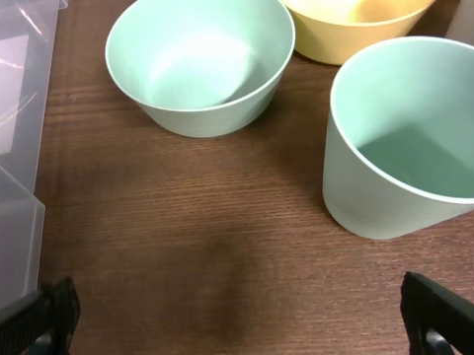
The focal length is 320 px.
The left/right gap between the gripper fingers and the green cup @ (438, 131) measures 11 cm right.
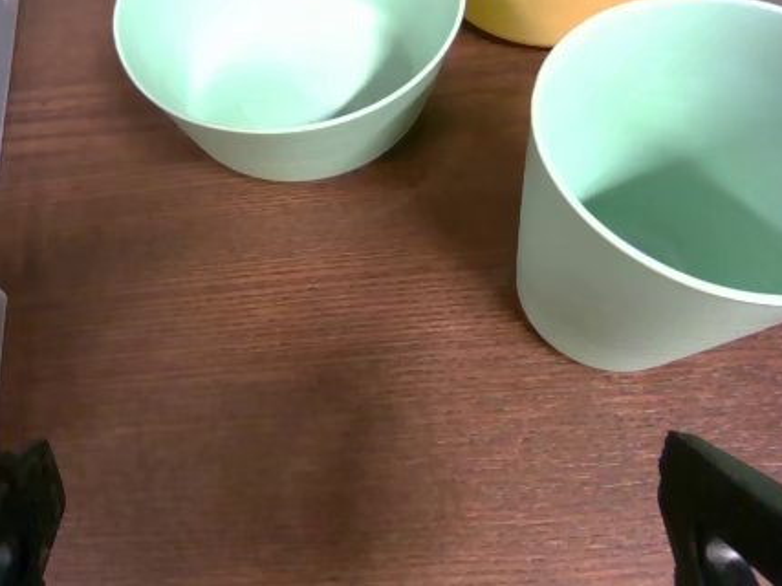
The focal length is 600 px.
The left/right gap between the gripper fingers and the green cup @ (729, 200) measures 11 cm right.
